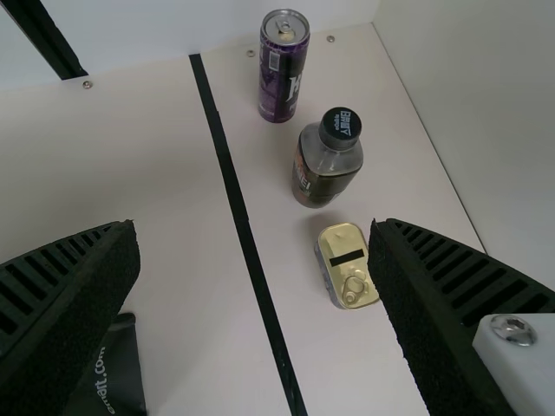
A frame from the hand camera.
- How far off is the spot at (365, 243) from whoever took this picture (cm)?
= 41.3
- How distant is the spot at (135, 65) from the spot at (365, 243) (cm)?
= 44.0
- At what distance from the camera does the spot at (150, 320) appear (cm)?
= 40.9
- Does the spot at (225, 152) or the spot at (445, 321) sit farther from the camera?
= spot at (225, 152)
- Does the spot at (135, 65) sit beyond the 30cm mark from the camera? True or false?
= True.
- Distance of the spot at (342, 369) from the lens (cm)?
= 40.5
